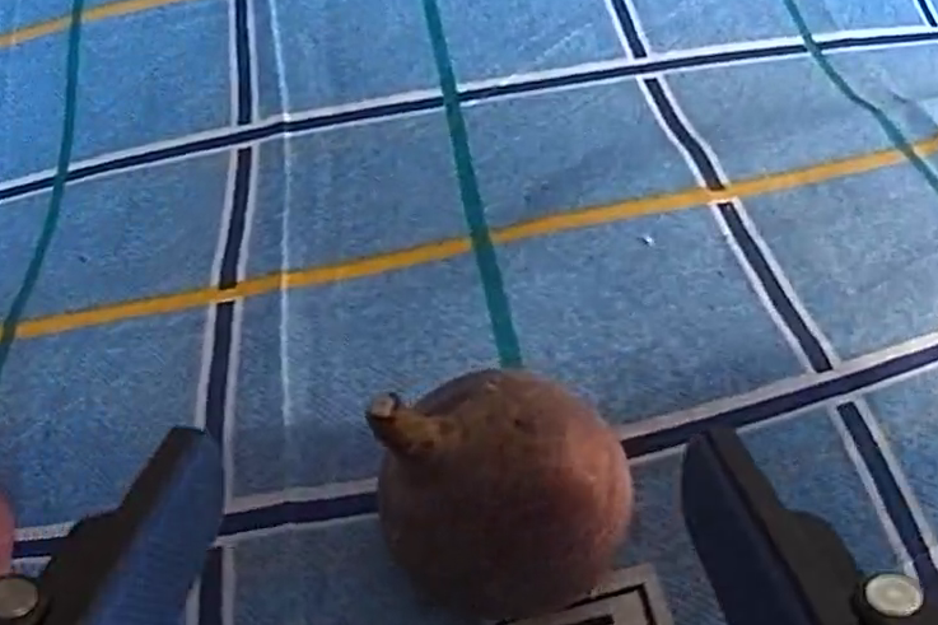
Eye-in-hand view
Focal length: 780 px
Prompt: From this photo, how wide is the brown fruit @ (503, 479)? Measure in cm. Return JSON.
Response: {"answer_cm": 4.6}

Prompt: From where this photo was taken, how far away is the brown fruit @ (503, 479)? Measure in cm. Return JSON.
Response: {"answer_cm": 12.7}

